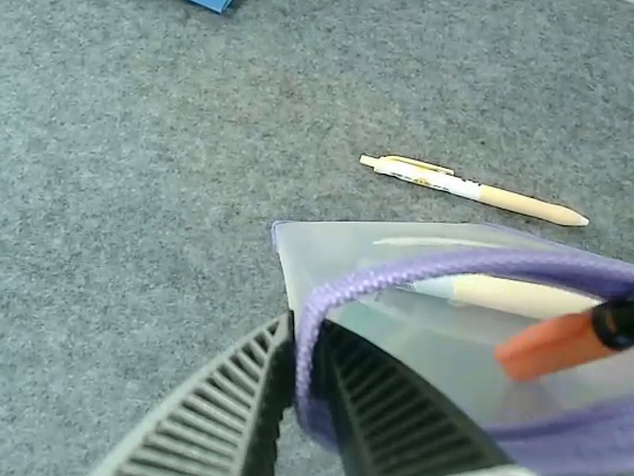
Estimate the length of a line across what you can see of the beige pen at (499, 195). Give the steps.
Physical size ≈ 14.5 cm
Opposite edges: (361, 156), (587, 221)
Apparent size = √((587 - 361)² + (221 - 156)²) = 235 px
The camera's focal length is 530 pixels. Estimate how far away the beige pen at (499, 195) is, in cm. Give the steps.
Depth = focal length × physical size / apparent size = 530 × 14.5 / 235 = 32.7 cm
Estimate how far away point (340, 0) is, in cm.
39.1
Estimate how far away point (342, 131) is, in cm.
34.4
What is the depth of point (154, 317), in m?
0.29
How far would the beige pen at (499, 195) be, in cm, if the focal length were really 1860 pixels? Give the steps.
Depth = focal length × physical size / apparent size = 1860 × 14.5 / 235 = 114.8 cm
